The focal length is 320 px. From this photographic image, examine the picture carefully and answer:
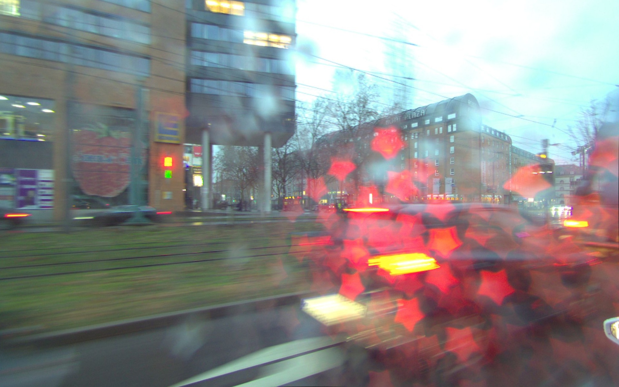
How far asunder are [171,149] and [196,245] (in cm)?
2531

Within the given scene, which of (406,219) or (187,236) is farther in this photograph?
(187,236)

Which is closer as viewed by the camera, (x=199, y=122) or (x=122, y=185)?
(x=122, y=185)

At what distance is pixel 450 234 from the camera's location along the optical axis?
9.18 ft

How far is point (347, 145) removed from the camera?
4122 centimetres

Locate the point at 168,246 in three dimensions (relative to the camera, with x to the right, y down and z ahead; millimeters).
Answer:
(-4983, 1681, 11011)

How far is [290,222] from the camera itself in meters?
19.8

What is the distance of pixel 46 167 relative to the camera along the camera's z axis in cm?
2847

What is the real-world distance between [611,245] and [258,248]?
9.27 meters

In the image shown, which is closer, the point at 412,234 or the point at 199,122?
the point at 412,234

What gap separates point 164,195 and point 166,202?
692 millimetres

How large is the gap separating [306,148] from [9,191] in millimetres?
33993

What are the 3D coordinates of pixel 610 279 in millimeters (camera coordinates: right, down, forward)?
(6819, 1836, 7252)

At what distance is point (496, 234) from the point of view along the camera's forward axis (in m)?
3.26

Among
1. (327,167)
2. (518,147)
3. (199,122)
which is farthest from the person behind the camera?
(327,167)

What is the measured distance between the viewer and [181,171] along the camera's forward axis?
33.7 meters

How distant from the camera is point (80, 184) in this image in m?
29.6

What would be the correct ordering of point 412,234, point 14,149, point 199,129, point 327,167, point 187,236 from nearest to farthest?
point 412,234 < point 187,236 < point 14,149 < point 199,129 < point 327,167

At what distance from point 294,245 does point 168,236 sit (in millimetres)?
6214

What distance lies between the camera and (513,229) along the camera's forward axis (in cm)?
320

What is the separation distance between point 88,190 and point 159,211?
15.6m

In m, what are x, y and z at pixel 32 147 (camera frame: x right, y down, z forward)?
(-24.71, -4.13, 28.10)

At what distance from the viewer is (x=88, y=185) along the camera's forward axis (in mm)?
29948
